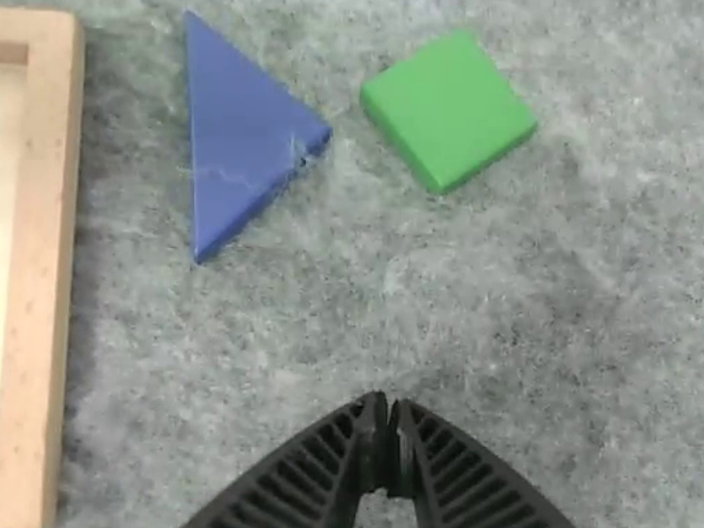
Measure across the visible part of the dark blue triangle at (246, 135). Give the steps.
Actual size ~ 3.6 cm
Edges: (191, 137), (331, 132)
Size in pixels = sqrt((331 - 191)**2 + (137 - 132)**2) = 140 px
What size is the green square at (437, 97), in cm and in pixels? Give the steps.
Actual size ~ 3.7 cm
Edges: (408, 58), (487, 164)
Size in pixels = sqrt((487 - 408)**2 + (164 - 58)**2) = 132 px
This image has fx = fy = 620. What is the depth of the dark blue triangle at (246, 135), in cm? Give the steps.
Depth = focal length * actual size / size in pixels = 620 * 3.6 / 140 = 15.9 cm
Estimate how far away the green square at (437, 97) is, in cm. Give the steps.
Depth = focal length * actual size / size in pixels = 620 * 3.7 / 132 = 17.4 cm
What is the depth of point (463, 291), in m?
0.17
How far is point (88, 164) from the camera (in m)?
0.16
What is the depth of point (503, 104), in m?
0.18
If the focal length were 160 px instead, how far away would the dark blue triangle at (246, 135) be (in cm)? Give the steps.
Depth = focal length * actual size / size in pixels = 160 * 3.6 / 140 = 4.1 cm
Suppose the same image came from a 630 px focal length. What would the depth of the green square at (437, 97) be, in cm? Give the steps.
Depth = focal length * actual size / size in pixels = 630 * 3.7 / 132 = 17.7 cm
